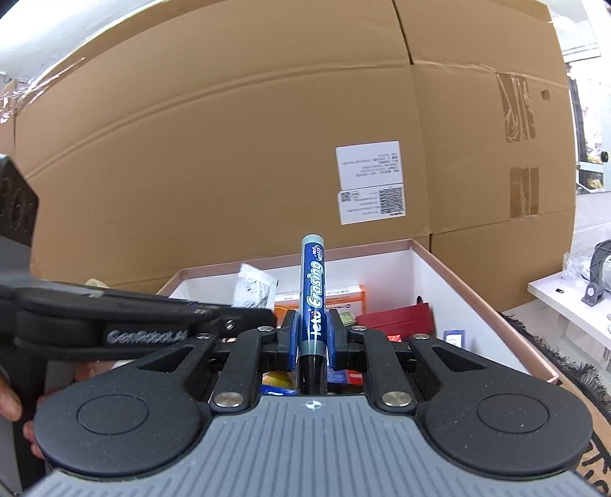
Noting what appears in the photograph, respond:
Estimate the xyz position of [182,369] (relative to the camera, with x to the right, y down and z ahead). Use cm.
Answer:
(-3.5, 3.3, 6.6)

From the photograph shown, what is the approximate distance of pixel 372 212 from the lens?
0.335 m

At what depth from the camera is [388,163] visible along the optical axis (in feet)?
1.038

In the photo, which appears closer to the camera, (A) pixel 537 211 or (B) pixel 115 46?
(B) pixel 115 46

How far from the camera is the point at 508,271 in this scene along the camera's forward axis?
0.375 m

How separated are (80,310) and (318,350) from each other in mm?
92

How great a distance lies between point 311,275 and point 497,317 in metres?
0.131

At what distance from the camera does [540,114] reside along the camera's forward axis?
297 mm

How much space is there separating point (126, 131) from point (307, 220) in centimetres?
26.5

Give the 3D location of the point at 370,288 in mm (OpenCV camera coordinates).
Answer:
(72, 51, 356)

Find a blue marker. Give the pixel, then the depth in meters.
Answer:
(313, 302), 0.139 meters

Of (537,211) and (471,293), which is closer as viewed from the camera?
(471,293)

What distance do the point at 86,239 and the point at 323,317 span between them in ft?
1.334

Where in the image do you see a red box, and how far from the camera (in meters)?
[397, 319], 0.286 meters

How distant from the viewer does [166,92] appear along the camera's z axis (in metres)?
0.278

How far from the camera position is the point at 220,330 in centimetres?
11.7

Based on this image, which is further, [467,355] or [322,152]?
[322,152]

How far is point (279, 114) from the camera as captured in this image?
0.294 m

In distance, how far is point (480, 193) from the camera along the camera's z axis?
0.333 meters
